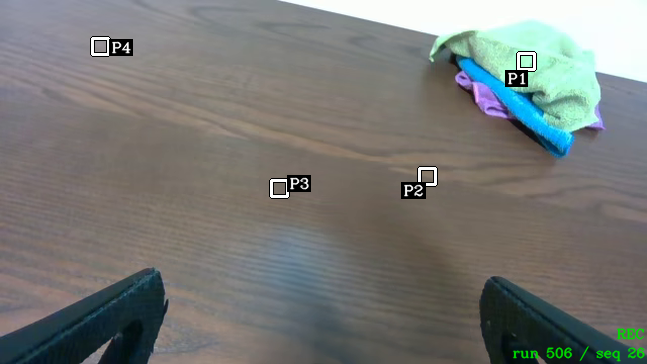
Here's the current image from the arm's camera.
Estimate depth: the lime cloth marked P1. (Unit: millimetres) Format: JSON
{"value_mm": 391}
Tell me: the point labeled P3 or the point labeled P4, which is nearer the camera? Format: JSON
{"value": "point labeled P3"}
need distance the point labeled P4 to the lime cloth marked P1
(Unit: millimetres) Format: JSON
{"value_mm": 507}
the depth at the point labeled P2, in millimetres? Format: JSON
{"value_mm": 322}
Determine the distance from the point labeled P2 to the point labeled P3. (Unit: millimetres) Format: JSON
{"value_mm": 145}
